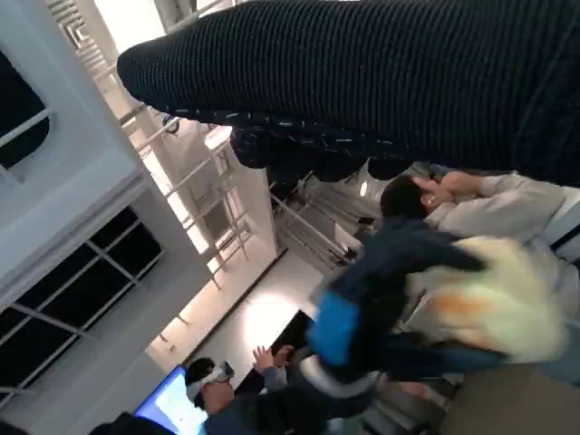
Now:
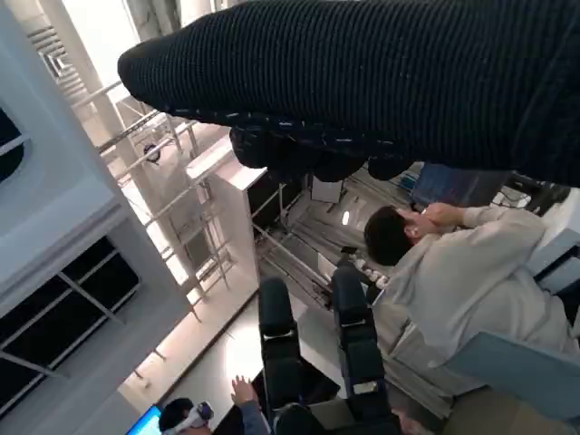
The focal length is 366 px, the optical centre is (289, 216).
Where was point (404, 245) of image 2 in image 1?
[420, 213]
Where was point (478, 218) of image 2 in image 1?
[495, 187]
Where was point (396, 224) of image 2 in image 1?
[412, 193]
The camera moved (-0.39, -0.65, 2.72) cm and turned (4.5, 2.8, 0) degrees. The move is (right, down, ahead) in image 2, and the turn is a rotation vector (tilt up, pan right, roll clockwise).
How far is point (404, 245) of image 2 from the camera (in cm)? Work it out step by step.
Same point in image 1: (420, 213)
Lens distortion: small
Corrected for the turn = (420, 213) rotated by (-4.5, -2.8, 0) degrees = (400, 242)
Shift in x = 400 - 404 = -4 px, too small to triangulate
Estimated depth ≈ 122.8 cm
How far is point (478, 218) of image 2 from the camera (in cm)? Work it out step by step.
Same point in image 1: (495, 187)
Lens distortion: small
Corrected for the turn = (495, 187) rotated by (-4.5, -2.8, 0) degrees = (471, 216)
Shift in x = 471 - 478 = -7 px, too small to triangulate
Estimated depth ≈ 117.8 cm
